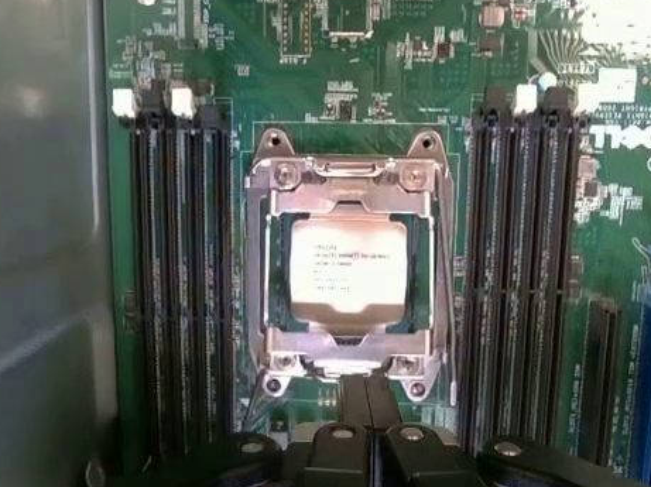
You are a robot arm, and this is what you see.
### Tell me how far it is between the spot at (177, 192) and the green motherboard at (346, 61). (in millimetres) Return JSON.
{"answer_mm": 78}

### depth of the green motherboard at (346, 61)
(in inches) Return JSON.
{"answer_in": 7.8}

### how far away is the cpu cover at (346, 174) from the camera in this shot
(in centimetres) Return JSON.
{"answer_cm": 19.8}

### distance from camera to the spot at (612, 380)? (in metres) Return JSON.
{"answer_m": 0.207}

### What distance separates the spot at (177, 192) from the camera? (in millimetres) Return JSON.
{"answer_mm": 205}

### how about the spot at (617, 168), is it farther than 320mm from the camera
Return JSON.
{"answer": false}

